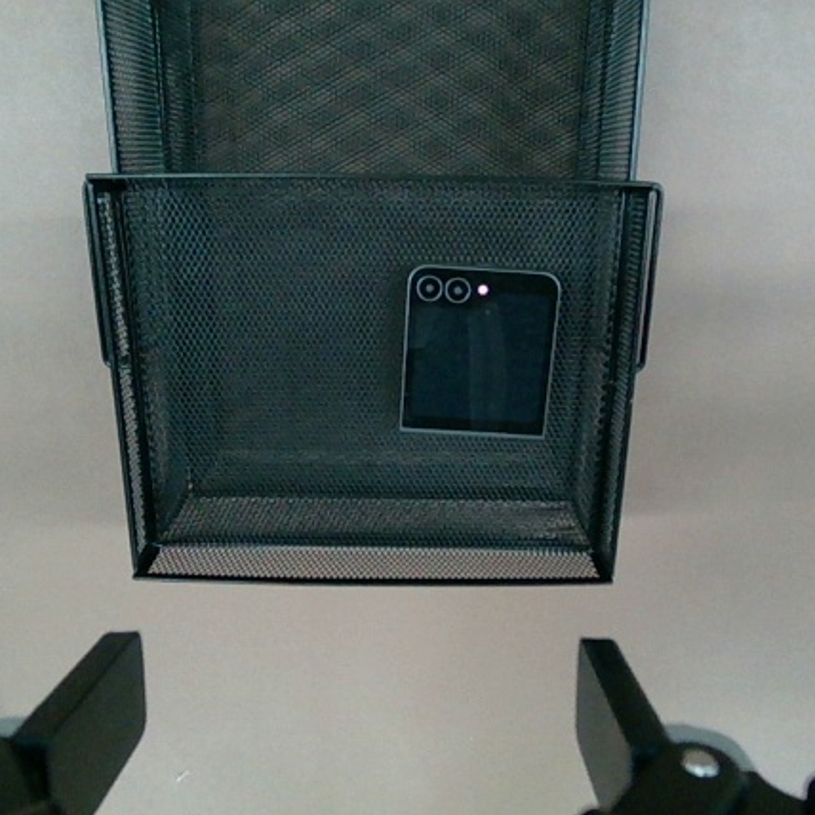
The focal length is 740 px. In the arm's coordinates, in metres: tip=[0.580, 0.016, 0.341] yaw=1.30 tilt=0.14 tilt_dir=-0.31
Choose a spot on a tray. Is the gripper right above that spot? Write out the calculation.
Tray: at (374, 537)
Where the gripper would land: (397, 344)
Error right in the image ≈ -0.012 m
Error up in the image ≈ -0.086 m
Image right, in the arm's axes = (cos(yaw), sin(yaw)) = (cos(1.30), sin(1.30)) = (0.267, 0.964)
Image up, in the arm's axes = (-sin(yaw), cos(yaw)) = (-0.964, 0.267)
Move = error right · image right + error up · image up = -0.012 · (0.267, 0.964) + (-0.086) · (-0.964, 0.267) = (0.080, -0.035) m
Target = tip + move = (0.580, 0.016) + (0.080, -0.035) = (0.660, -0.019) m
Length of the move = √(0.080² + (-0.035)²) = 0.087 m
Lined up (within 0.02 m)? 0.087 ≥ 0.02, so no
